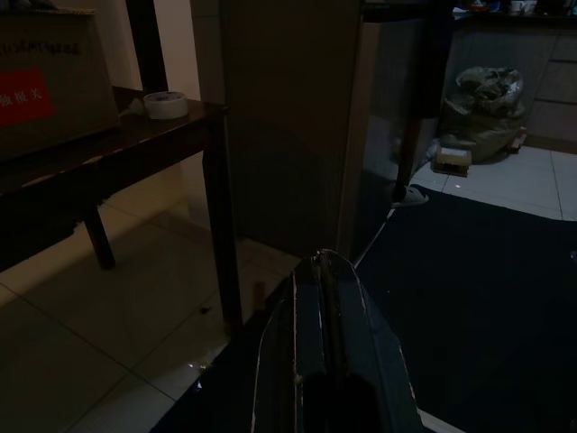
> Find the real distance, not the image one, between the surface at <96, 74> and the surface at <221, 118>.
They're about 26.2 cm apart.
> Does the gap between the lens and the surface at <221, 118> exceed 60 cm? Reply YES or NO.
YES
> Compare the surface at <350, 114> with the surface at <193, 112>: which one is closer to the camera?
That's the surface at <193, 112>.
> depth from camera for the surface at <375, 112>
About 112.1 cm from the camera.
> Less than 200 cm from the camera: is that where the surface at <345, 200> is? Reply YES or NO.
YES
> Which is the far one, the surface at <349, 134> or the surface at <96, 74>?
The surface at <349, 134> is the farther one.
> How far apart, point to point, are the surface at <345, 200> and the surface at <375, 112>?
Close to 30.5 cm.
